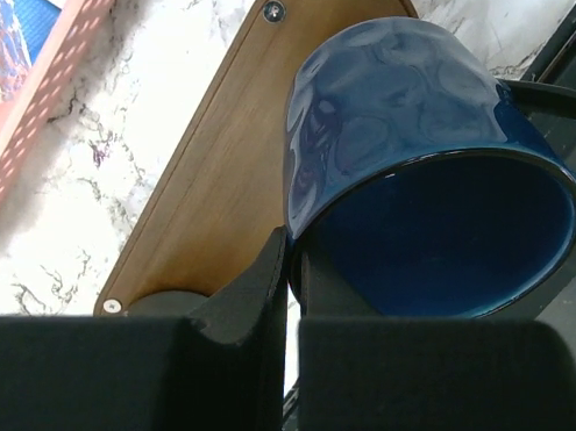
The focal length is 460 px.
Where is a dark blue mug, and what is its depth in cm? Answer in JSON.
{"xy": [438, 201], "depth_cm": 18.0}
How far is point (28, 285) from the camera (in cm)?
32.3
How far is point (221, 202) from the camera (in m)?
0.28
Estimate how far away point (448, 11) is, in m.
0.27
